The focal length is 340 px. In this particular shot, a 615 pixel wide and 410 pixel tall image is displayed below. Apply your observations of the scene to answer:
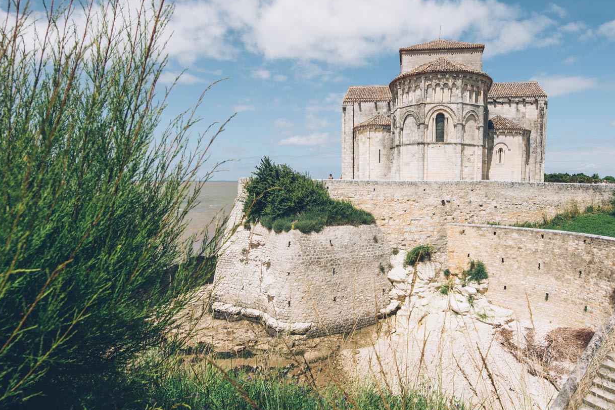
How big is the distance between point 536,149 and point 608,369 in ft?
60.0

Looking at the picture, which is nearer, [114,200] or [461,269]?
[114,200]

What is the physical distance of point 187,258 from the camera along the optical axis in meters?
3.41

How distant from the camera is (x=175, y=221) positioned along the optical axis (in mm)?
3302

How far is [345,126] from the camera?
22925 millimetres

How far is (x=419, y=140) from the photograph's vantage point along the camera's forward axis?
1738 cm

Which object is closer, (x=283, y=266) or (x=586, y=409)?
(x=586, y=409)

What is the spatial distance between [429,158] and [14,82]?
17262 millimetres

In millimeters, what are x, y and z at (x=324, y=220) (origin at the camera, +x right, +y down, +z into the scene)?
(827, 629, 13374)

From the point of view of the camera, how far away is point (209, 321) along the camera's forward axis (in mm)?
13943

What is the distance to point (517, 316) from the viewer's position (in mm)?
11508

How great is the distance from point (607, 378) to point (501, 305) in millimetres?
7110

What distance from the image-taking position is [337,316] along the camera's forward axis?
1265 centimetres

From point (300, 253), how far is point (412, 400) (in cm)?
1022

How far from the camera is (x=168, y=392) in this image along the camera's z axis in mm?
4015

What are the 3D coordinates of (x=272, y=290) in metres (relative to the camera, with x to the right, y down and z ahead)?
(-1.18, 3.28, 13.18)

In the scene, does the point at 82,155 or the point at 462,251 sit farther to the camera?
the point at 462,251

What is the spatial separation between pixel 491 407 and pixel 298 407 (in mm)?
2245

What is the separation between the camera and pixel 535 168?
784 inches

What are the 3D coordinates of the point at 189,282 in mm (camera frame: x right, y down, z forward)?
(-1028, 716, 3306)

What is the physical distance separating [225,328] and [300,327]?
313cm

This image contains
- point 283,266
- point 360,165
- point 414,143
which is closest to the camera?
point 283,266

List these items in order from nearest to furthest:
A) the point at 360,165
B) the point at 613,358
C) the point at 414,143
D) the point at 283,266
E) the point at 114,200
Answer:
the point at 114,200 → the point at 613,358 → the point at 283,266 → the point at 414,143 → the point at 360,165
